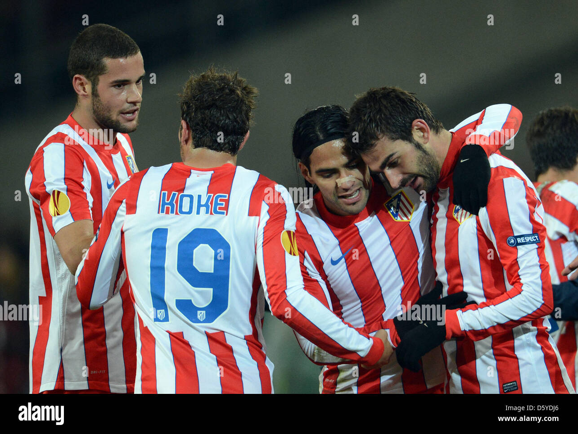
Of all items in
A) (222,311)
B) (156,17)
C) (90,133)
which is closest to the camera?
(222,311)

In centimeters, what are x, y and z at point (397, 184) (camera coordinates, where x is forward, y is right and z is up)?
(411, 41, 12)

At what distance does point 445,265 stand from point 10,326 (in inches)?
180

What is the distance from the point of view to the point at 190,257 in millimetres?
3373

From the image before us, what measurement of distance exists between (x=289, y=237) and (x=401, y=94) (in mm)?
1045

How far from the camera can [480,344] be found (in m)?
4.00

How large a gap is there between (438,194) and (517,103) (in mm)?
4295

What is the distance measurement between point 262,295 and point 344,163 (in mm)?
820

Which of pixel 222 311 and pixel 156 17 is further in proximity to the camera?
pixel 156 17

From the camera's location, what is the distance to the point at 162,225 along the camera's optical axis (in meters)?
3.42

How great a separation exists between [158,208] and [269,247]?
0.37m

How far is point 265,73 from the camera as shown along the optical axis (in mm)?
7801

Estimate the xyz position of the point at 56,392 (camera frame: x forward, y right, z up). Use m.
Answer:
(4.29, -0.91, -0.68)

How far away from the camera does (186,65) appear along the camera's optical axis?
298 inches

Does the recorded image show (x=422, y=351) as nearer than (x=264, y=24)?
Yes

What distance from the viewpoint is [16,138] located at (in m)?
7.35

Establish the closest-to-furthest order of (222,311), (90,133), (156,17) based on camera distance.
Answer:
(222,311) → (90,133) → (156,17)

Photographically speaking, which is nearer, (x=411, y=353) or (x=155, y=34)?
(x=411, y=353)

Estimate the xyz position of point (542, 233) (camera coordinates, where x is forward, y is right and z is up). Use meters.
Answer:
(3.68, 0.85, -0.06)

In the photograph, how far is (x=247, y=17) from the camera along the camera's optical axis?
774 centimetres

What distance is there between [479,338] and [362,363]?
0.42 meters

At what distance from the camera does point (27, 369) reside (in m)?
7.80

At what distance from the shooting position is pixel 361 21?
24.9 ft
